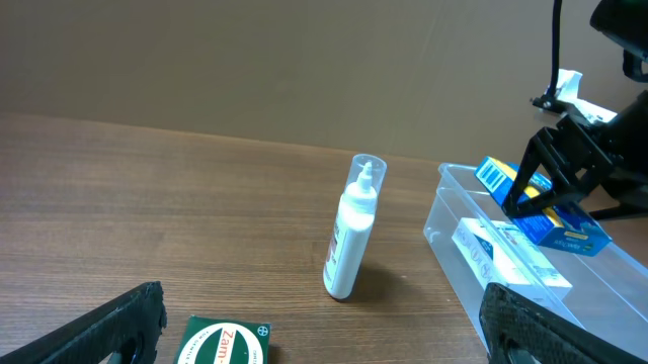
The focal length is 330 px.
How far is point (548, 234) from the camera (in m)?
0.301
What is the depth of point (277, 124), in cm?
58.7
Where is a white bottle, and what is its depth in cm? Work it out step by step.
Position in the image: (358, 200)
Edges: (335, 223), (369, 231)
Span in the image = sqrt((369 - 335)**2 + (231 - 223)**2) = 35 px
Actual span ~ 3.0 cm
Distance from the camera = focal length * actual span / span in the image = 330 * 3.0 / 35 = 28.3 cm
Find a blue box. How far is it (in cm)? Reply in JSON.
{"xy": [563, 229], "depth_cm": 29.9}
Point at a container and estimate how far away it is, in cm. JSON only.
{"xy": [603, 304], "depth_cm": 30.9}
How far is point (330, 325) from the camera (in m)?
0.289
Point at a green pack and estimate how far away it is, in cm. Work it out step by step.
Position in the image: (221, 342)
Edges: (182, 339), (268, 348)
Span in the image = sqrt((268 - 182)**2 + (348 - 339)**2) = 86 px
Actual span ~ 5.9 cm
Distance from the camera = focal length * actual span / span in the image = 330 * 5.9 / 86 = 22.6 cm
